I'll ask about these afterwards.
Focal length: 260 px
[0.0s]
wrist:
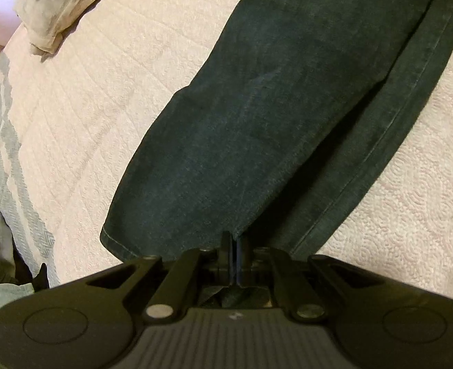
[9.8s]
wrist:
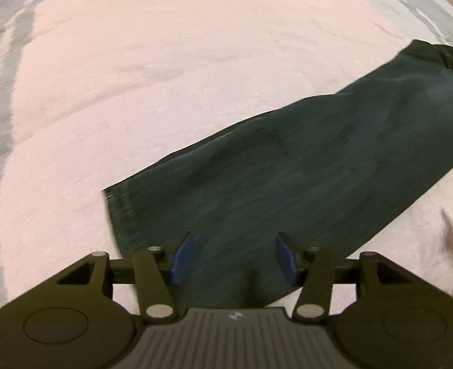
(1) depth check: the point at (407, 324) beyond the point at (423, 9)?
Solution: Nope
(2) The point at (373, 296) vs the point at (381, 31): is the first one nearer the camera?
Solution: Yep
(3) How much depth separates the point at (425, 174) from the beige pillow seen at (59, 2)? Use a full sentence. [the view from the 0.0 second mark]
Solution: The extra depth of the beige pillow seen at (59, 2) over the point at (425, 174) is 252 millimetres.
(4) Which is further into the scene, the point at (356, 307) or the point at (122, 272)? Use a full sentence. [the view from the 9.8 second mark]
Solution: From the camera's viewpoint, the farther of the point at (356, 307) and the point at (122, 272) is the point at (122, 272).
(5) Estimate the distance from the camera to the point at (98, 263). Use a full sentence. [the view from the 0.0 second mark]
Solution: The camera depth at the point at (98, 263) is 317 millimetres.
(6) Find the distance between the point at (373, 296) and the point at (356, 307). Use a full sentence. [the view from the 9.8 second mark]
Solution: The straight-line distance between the point at (373, 296) and the point at (356, 307) is 8 millimetres.
